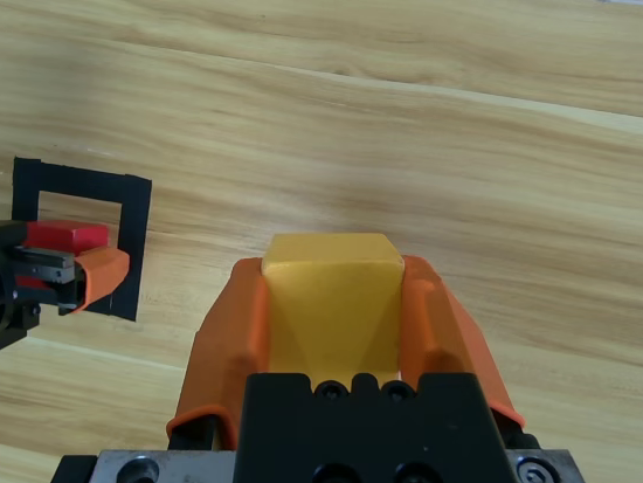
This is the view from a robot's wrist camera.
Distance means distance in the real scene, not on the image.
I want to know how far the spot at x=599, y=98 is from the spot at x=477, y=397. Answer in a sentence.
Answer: They're about 27.9 centimetres apart.
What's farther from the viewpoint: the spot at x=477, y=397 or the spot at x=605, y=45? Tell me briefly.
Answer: Looks like the spot at x=605, y=45.
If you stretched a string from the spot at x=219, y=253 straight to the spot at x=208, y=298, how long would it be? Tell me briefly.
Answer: Best guess: 3.4 centimetres.
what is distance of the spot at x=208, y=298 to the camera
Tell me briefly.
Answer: 32.1 centimetres from the camera.
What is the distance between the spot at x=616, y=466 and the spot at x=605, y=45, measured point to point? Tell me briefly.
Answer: About 27.9 centimetres.
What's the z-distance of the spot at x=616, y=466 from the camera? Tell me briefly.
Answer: Approximately 31.5 centimetres.
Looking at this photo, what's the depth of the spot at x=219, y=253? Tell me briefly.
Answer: About 31.6 centimetres from the camera.
